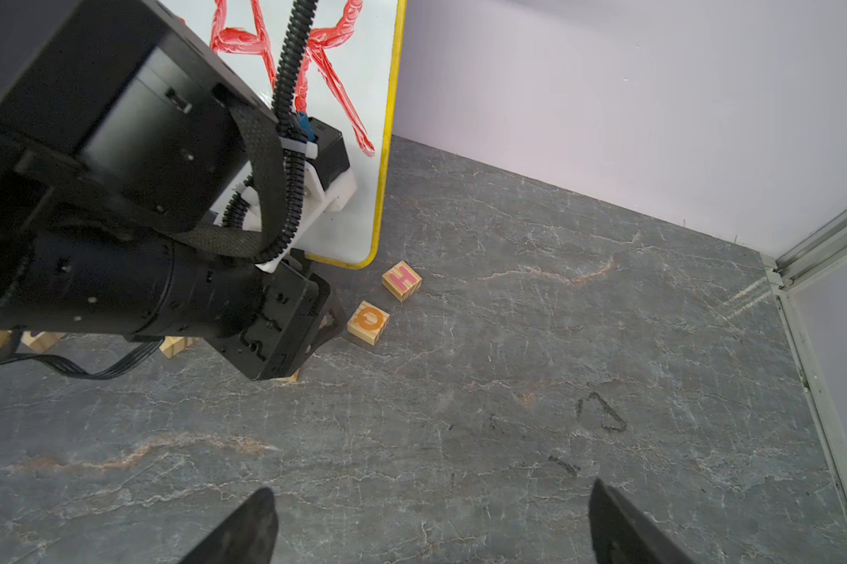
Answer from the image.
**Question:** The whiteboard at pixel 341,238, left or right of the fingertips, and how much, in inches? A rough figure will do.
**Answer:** left: 4

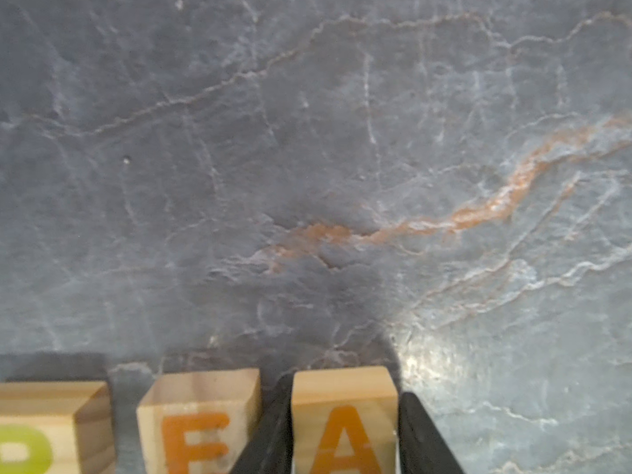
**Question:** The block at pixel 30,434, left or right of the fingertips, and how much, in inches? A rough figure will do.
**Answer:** left: 3

